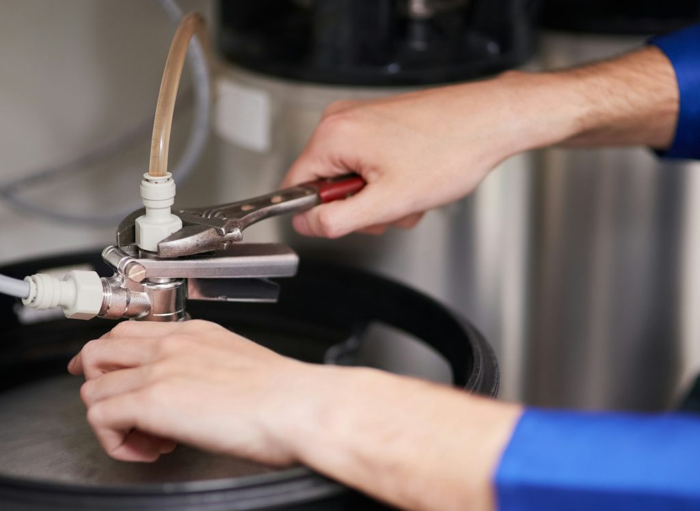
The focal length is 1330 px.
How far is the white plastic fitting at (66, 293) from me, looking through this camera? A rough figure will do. 710 millimetres
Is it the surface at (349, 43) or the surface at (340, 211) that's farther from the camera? The surface at (349, 43)
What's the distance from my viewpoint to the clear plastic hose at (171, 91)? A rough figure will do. 734 millimetres
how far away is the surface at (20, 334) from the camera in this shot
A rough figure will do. 945 millimetres
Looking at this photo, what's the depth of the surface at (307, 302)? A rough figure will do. 973 millimetres
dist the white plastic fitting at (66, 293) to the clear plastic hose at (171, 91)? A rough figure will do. 125 millimetres
